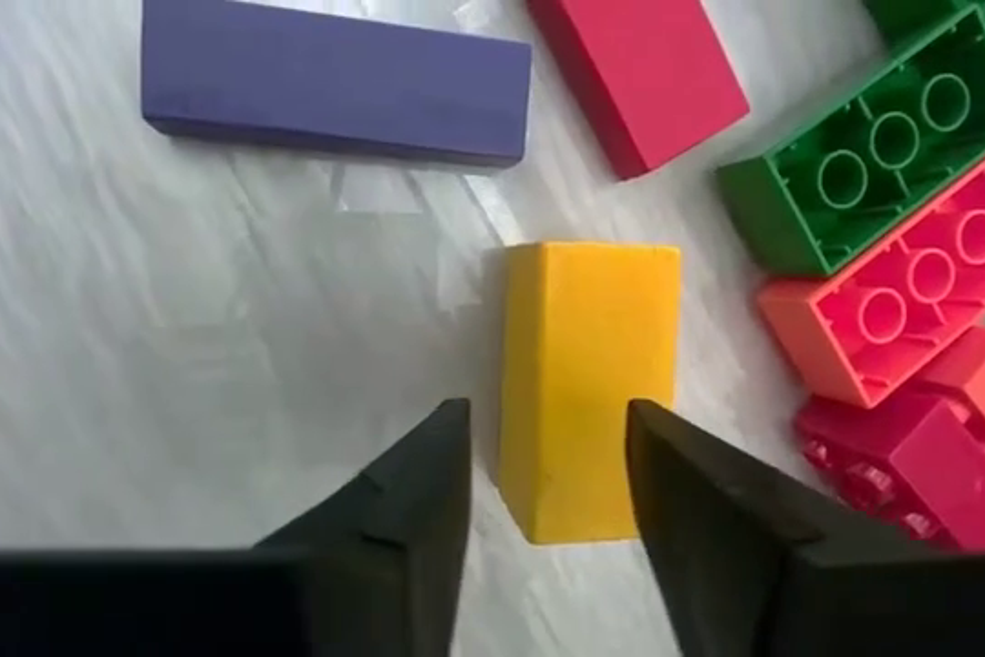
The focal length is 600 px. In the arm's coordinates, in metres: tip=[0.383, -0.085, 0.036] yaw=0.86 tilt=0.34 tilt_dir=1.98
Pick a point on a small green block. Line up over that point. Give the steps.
Small green block: pixel (911, 121)
Going straight down, the gripper lands at: (538, 422)
Error right in the picture ≈ 0.087 m
Error up in the picture ≈ 0.063 m
Picture right, in the arm's axes = (cos(yaw), sin(yaw)) = (cos(0.86), sin(0.86)) = (0.652, 0.758)
Picture up, in the arm's axes = (-sin(yaw), cos(yaw)) = (-0.758, 0.652)
Move = error right * picture right + error up * picture up = 0.087 * (0.652, 0.758) + 0.063 * (-0.758, 0.652) = (0.009, 0.107) m
Goal = tip + move = (0.383, -0.085) + (0.009, 0.107) = (0.392, 0.022) m
Distance to move = sqrt(0.009^2 + 0.107^2) = 0.107 m
Lined up to begin with (within 0.02 m)? 0.107 >= 0.02, so no
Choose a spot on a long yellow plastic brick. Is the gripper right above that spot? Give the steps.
Long yellow plastic brick: pixel (593, 292)
Going straight down, the gripper lands at: (538, 422)
Error right in the picture ≈ 0.011 m
Error up in the picture ≈ 0.025 m
Picture right, in the arm's axes = (cos(yaw), sin(yaw)) = (cos(0.86), sin(0.86)) = (0.652, 0.758)
Picture up, in the arm's axes = (-sin(yaw), cos(yaw)) = (-0.758, 0.652)
Move = error right * picture right + error up * picture up = 0.011 * (0.652, 0.758) + 0.025 * (-0.758, 0.652) = (-0.012, 0.025) m
Goal = tip + move = (0.383, -0.085) + (-0.012, 0.025) = (0.371, -0.060) m
Distance to move = sqrt((-0.012)^2 + 0.025^2) = 0.028 m
Lined up (within 0.02 m)? 0.028 >= 0.02, so no
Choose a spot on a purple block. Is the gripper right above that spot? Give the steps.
Purple block: pixel (270, 75)
Going straight down, the gripper lands at: (538, 422)
Error right in the picture ≈ -0.050 m
Error up in the picture ≈ 0.066 m
Picture right, in the arm's axes = (cos(yaw), sin(yaw)) = (cos(0.86), sin(0.86)) = (0.652, 0.758)
Picture up, in the arm's axes = (-sin(yaw), cos(yaw)) = (-0.758, 0.652)
Move = error right * picture right + error up * picture up = -0.050 * (0.652, 0.758) + 0.066 * (-0.758, 0.652) = (-0.083, 0.005) m
Goal = tip + move = (0.383, -0.085) + (-0.083, 0.005) = (0.300, -0.080) m
Distance to move = sqrt((-0.083)^2 + 0.005^2) = 0.083 m
Lined up (within 0.02 m)? 0.083 >= 0.02, so no
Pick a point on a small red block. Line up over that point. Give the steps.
Small red block: pixel (639, 53)
Going straight down, the gripper lands at: (538, 422)
Error right in the picture ≈ 0.026 m
Error up in the picture ≈ 0.076 m
Picture right, in the arm's axes = (cos(yaw), sin(yaw)) = (cos(0.86), sin(0.86)) = (0.652, 0.758)
Picture up, in the arm's axes = (-sin(yaw), cos(yaw)) = (-0.758, 0.652)
Move = error right * picture right + error up * picture up = 0.026 * (0.652, 0.758) + 0.076 * (-0.758, 0.652) = (-0.041, 0.069) m
Goal = tip + move = (0.383, -0.085) + (-0.041, 0.069) = (0.342, -0.016) m
Distance to move = sqrt((-0.041)^2 + 0.069^2) = 0.080 m
Lined up to begin with (within 0.02 m)? 0.080 >= 0.02, so no
